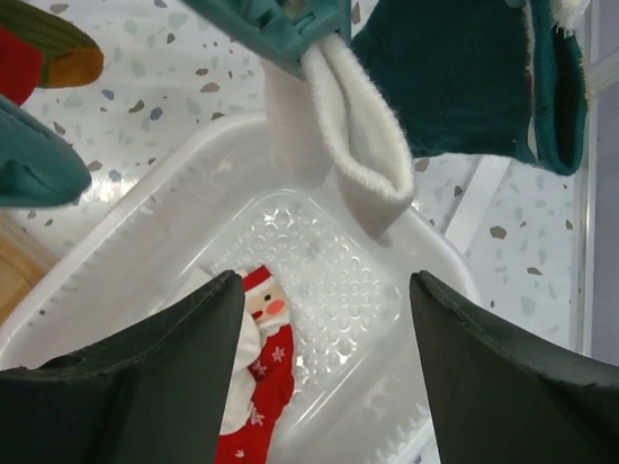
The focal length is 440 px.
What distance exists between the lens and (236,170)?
415mm

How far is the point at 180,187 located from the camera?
360mm

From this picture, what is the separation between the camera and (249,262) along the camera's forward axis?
48.2 cm

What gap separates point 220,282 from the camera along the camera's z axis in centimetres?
13.3

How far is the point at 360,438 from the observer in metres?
0.38

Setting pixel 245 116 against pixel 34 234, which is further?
pixel 34 234

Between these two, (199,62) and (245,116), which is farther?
(199,62)

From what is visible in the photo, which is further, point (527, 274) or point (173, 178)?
point (527, 274)

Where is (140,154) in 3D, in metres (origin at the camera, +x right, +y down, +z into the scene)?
(-0.186, -0.085, 0.493)

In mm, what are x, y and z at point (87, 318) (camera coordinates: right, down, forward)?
(-195, 76, 395)

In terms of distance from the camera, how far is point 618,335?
47.0cm

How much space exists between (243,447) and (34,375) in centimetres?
43.4

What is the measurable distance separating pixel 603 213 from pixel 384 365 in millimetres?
318

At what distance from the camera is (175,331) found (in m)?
0.09

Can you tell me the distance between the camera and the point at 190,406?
0.10m

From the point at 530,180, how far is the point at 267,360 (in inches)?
13.82

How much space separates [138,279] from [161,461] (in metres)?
0.39
